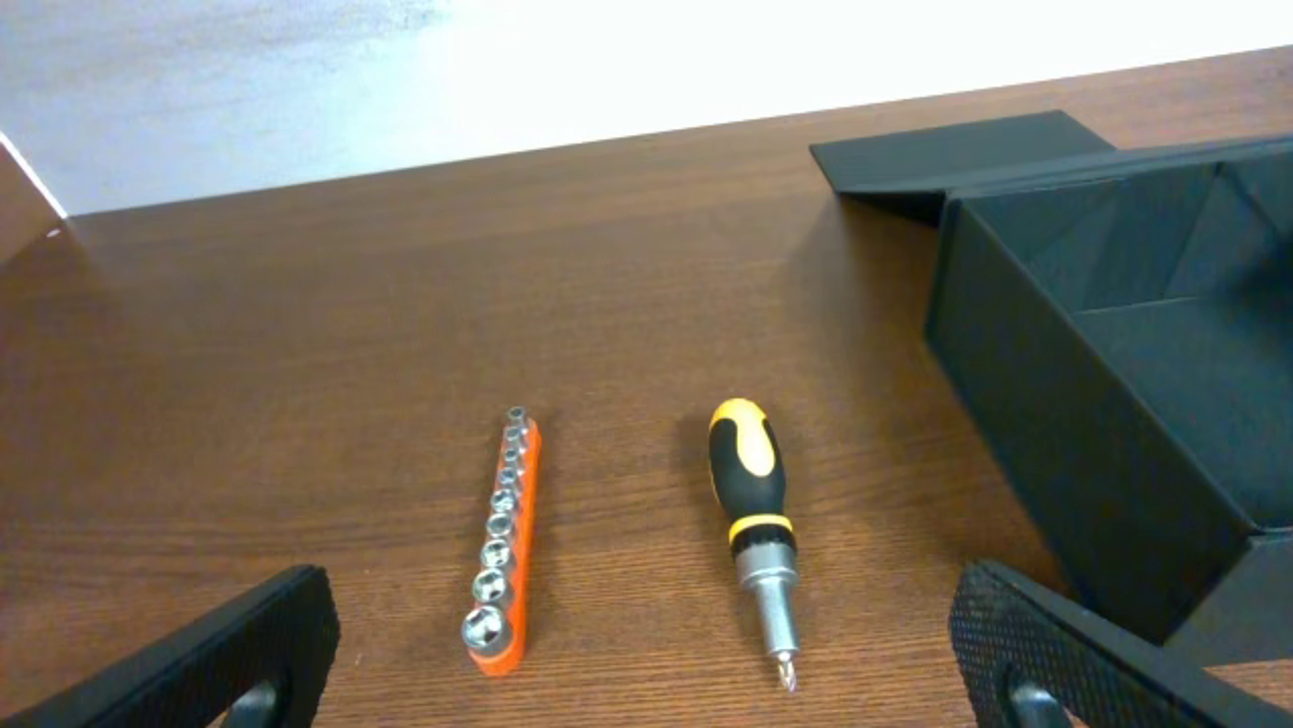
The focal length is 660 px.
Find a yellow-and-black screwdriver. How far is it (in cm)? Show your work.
Pixel: (748, 468)
Opposite edges: (728, 400), (795, 654)
Span in pixels = sqrt((795 - 728)**2 + (654 - 400)**2) = 263 px
Physical span ~ 10.6 cm
Distance from the camera = focal length * physical span / span in pixels = 660 * 10.6 / 263 = 26.6 cm
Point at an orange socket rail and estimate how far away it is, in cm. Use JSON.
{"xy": [500, 664], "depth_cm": 23.6}
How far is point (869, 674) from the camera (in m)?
0.224
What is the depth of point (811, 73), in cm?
56.0
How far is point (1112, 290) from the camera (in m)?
0.332
